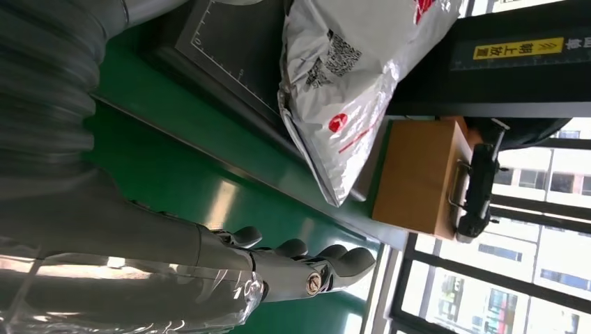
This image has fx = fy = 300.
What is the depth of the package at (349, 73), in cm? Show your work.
Actual size ≈ 12.0 cm
Edges: (284, 33), (390, 98)
Size in the image = √((390 − 284)² + (98 − 33)²) = 124 px
Depth = focal length × actual size ÷ size in the image = 300 × 12.0 ÷ 124 = 29.0 cm
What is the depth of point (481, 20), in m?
0.425
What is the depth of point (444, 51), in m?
0.442
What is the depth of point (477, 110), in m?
0.414
